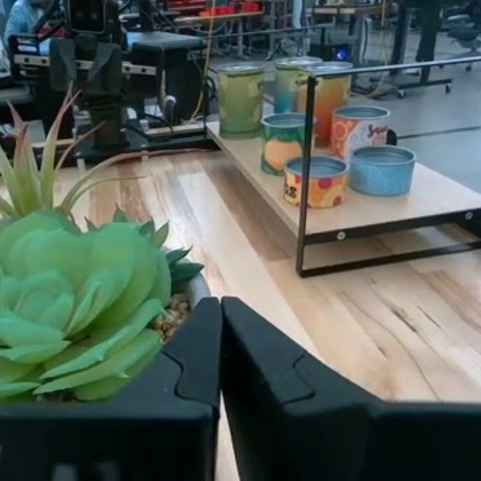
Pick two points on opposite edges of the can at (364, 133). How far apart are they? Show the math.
Real span ≈ 6.2 cm
Endpoints: (332, 131), (387, 135)
Apparent span = √((387 − 332)² + (135 − 131)²) = 55 px
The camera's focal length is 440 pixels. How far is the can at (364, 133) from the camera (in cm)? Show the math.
Distance = focal length × real span / apparent span = 440 × 6.2 / 55 = 49.6 cm
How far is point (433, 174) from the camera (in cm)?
47.6
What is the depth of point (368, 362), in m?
0.303
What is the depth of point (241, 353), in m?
0.080
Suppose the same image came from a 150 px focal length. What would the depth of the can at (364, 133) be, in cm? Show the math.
Distance = focal length × real span / apparent span = 150 × 6.2 / 55 = 16.9 cm
